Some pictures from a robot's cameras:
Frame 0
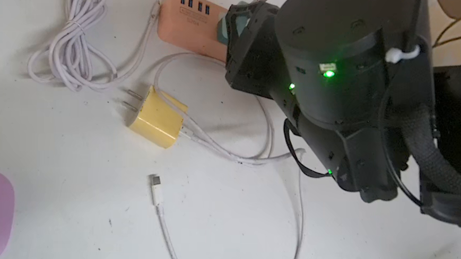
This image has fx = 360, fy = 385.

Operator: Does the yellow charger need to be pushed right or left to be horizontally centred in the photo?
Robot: right
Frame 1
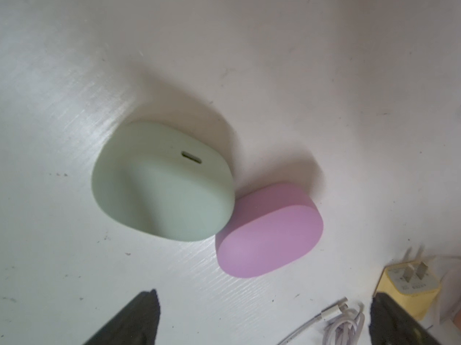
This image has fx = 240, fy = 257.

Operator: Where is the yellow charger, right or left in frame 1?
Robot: right
